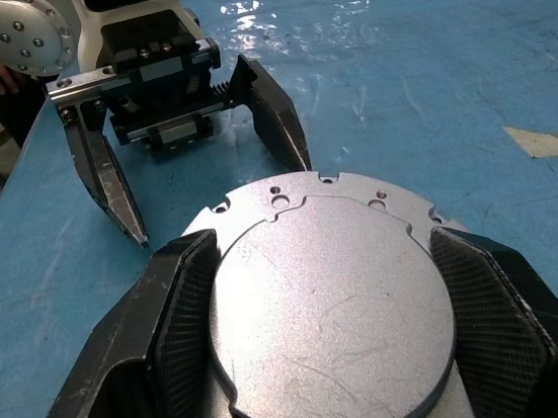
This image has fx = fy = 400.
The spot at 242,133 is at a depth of 23.0 cm.
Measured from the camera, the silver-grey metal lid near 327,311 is 8.2 cm away.
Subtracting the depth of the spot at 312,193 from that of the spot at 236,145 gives 11.1 cm.
